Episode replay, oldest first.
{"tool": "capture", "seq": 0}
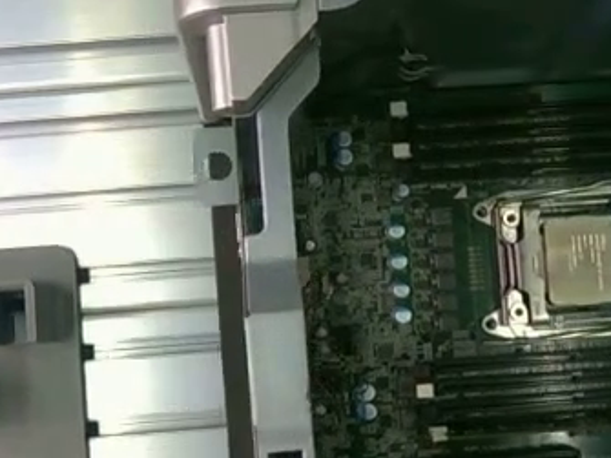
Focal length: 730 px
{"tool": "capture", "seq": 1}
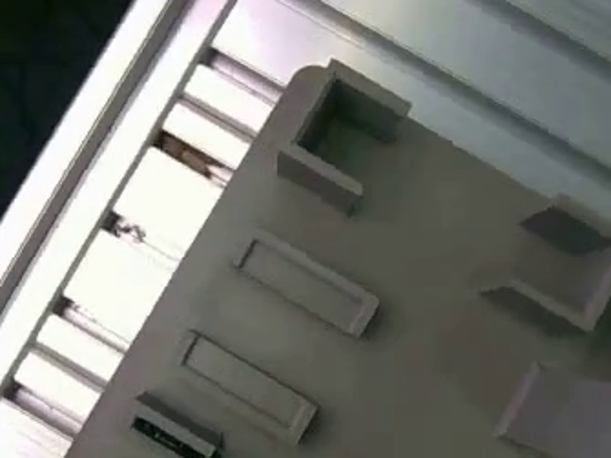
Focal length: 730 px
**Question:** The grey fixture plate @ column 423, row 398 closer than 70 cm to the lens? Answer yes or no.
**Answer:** yes

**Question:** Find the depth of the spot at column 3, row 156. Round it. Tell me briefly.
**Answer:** It's about 112 cm away.

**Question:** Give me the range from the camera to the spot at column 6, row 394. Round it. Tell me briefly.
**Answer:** Its depth is about 29 cm.

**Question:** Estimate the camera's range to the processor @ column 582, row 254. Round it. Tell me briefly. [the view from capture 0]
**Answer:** 36 cm or so.

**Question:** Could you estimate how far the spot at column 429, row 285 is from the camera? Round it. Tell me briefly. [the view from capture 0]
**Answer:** Looks like 36 cm.

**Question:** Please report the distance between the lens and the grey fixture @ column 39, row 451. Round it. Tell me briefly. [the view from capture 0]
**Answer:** 35 cm from the camera.

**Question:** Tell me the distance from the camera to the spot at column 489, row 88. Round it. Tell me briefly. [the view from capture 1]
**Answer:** Roughly 31 cm.

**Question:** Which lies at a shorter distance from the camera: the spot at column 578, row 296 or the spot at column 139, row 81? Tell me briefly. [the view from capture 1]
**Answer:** The spot at column 578, row 296 is in front.

